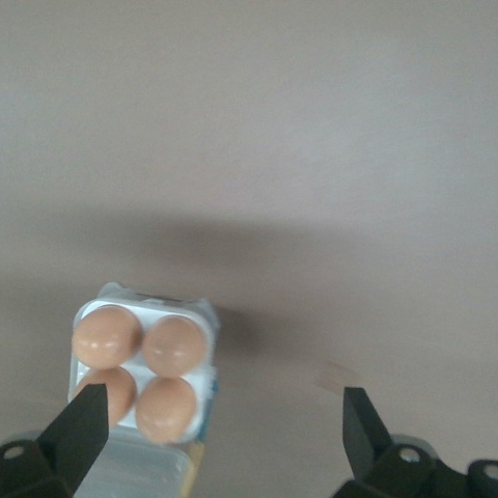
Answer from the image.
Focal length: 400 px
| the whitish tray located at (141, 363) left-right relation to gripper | left |
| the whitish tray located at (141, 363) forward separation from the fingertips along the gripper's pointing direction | 4.8 inches |
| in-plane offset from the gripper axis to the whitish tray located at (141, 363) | 2.8 inches to the left, 1.4 inches down |
